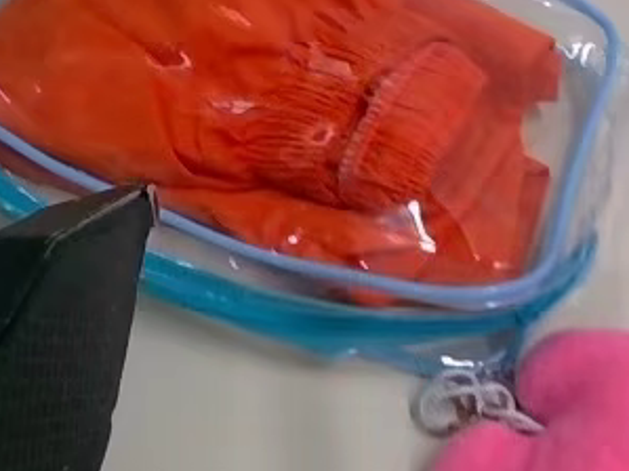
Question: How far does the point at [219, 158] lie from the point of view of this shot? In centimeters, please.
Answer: 25.8 centimeters

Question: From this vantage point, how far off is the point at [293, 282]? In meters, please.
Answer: 0.238 meters

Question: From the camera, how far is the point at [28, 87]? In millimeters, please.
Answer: 263 millimeters

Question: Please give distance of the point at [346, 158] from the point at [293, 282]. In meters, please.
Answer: 0.043 meters

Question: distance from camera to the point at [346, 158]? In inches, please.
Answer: 10.0 inches

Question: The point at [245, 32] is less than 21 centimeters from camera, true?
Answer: no

